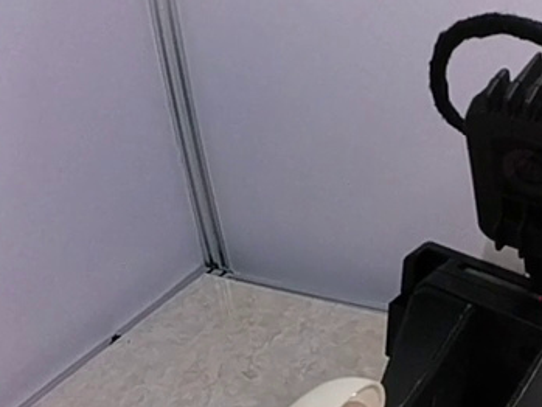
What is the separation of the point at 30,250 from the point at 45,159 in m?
0.126

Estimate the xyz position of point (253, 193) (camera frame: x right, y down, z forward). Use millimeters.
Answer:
(-28, -16, 897)

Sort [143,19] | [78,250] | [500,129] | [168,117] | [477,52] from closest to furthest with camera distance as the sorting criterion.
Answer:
[500,129], [477,52], [78,250], [143,19], [168,117]

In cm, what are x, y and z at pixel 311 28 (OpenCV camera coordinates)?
(5.2, -23.6, 71.4)

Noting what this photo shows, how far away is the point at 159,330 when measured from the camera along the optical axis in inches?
31.39

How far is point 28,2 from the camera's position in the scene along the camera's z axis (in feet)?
2.163

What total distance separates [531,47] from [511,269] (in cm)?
47.4

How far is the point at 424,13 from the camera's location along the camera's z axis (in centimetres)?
61.5

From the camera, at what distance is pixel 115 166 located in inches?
32.12

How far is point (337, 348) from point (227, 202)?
35.6 cm

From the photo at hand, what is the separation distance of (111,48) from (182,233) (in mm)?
338

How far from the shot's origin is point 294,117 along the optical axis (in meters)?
0.789

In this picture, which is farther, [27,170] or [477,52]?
[27,170]

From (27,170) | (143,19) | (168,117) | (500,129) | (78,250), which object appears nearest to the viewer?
(500,129)

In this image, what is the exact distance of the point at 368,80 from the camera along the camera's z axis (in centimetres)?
69.6

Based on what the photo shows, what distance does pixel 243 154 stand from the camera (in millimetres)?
875

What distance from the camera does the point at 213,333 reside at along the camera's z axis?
76.5 centimetres

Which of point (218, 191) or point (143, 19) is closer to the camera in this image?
point (143, 19)

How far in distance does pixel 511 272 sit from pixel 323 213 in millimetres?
651

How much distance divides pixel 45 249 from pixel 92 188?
0.377ft

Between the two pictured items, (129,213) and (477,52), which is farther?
(129,213)

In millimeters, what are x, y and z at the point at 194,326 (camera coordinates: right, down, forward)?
(-113, 180, 790)

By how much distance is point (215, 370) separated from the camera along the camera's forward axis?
68.6 cm
